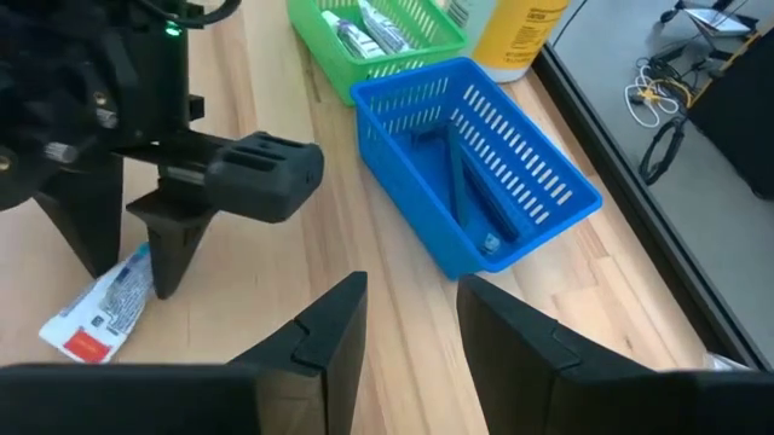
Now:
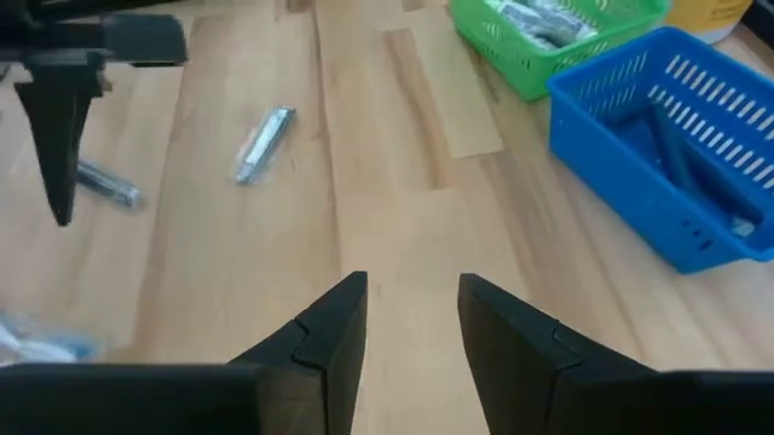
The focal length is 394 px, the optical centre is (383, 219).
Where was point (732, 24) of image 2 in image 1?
[524, 68]
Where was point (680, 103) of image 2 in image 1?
[472, 128]
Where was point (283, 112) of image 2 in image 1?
hidden
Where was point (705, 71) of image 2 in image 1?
[490, 103]
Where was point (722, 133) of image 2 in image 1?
[499, 159]
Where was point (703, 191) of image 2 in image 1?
[480, 208]
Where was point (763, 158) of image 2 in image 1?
[523, 184]
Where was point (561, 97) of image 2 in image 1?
[362, 105]
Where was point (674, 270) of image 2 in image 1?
[445, 276]
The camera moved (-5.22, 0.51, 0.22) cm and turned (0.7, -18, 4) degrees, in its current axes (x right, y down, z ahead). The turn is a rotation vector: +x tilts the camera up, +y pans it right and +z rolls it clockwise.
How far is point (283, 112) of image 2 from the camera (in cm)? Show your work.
Match in image 1: hidden, so can't triangulate
Depth ~ 32.3 cm
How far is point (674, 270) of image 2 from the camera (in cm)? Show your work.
Match in image 1: (445, 276)
Lens distortion: small
Without the rotation = (445, 276) rotated by (-0.7, 18, -4) degrees = (588, 278)
Parallax in x = 588 - 674 = -86 px
Pixels from centre = 588 - 383 = 205 px
Depth = (focal length * move right - pixels from centre * move ahead) / parallax = (394 * (-5.22) - 205 * 0.22) / (-86) = (-2056.68 - 45.1) / (-86) = -2101.78 / (-86) = 24.4 cm
